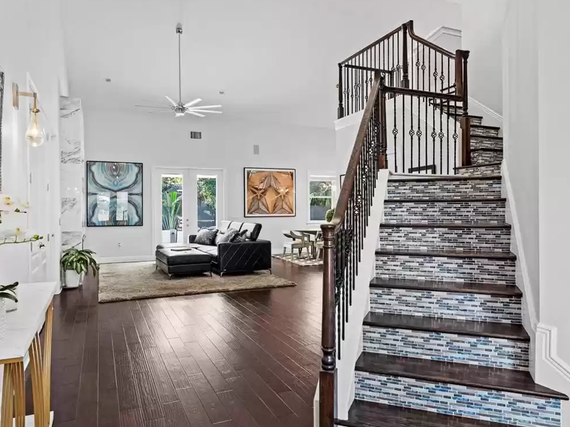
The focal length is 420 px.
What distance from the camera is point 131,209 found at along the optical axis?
32.2 feet

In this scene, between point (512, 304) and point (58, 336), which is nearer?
point (512, 304)

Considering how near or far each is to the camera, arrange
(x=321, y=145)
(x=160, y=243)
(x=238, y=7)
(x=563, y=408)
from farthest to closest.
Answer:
(x=321, y=145) → (x=160, y=243) → (x=238, y=7) → (x=563, y=408)

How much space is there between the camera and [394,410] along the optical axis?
7.07 feet

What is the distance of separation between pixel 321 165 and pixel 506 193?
925 cm

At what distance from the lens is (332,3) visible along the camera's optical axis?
239 inches

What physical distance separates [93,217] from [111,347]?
653 cm

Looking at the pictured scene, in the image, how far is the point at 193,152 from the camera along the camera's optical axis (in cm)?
1045

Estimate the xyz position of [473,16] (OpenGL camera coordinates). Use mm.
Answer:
(2696, 2831, -5997)

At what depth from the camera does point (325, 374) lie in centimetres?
207

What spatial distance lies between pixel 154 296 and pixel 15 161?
3068 millimetres

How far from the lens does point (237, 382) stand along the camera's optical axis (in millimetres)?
2958

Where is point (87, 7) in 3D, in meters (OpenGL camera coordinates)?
(-2.73, 2.84, -5.71)

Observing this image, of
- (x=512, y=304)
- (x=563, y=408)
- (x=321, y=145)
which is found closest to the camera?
(x=563, y=408)

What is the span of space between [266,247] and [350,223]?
5094 mm

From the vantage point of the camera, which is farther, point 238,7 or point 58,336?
point 238,7

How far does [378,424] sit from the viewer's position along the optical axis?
79.6 inches

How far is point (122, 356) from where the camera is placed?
348cm

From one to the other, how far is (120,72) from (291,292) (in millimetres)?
5106

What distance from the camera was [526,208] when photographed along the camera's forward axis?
2.35 m

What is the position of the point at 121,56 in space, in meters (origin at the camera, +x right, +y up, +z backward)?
(-2.77, 2.66, -7.02)

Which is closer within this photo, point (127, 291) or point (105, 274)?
point (127, 291)

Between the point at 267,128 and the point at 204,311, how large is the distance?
7.26m
